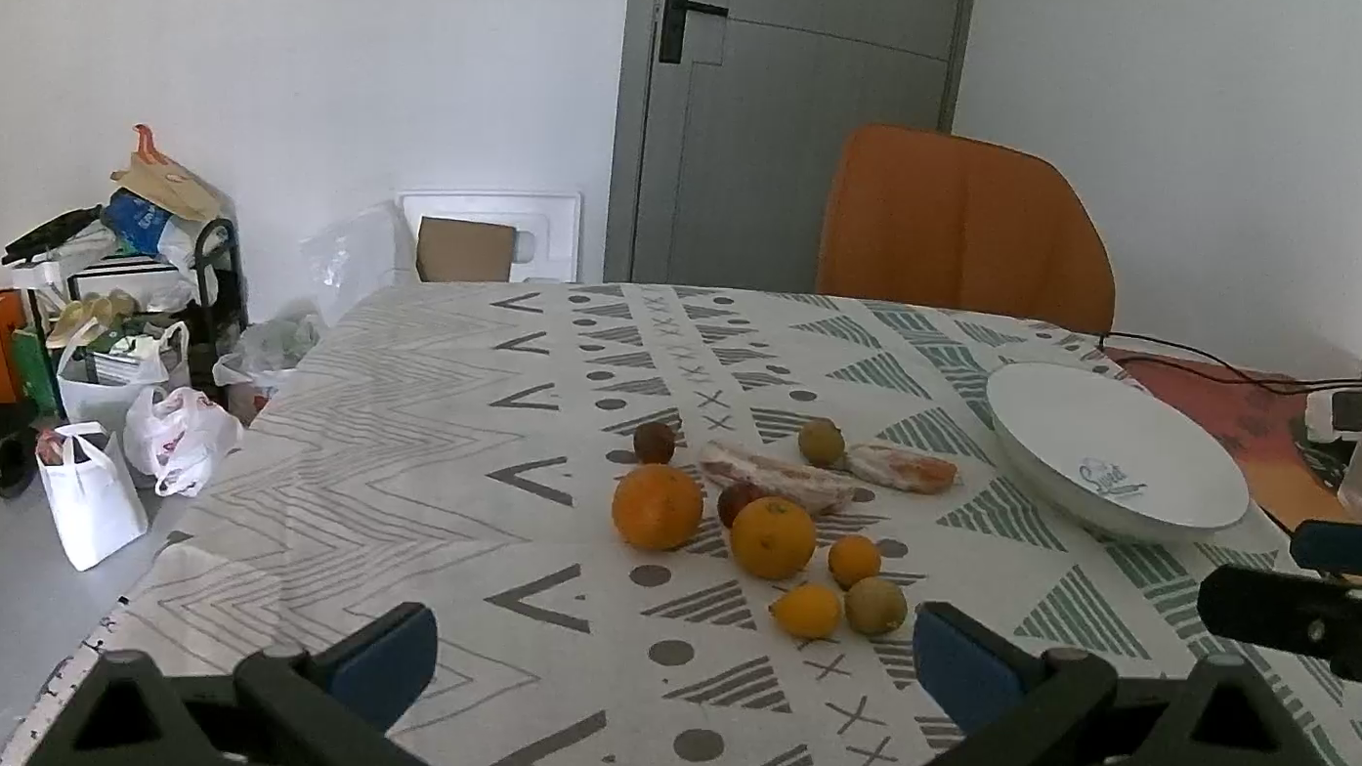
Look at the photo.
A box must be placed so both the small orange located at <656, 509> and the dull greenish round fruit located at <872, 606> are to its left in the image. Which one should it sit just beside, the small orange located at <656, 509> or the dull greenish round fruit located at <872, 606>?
the dull greenish round fruit
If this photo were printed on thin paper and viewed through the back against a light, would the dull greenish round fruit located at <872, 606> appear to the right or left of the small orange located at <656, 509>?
left
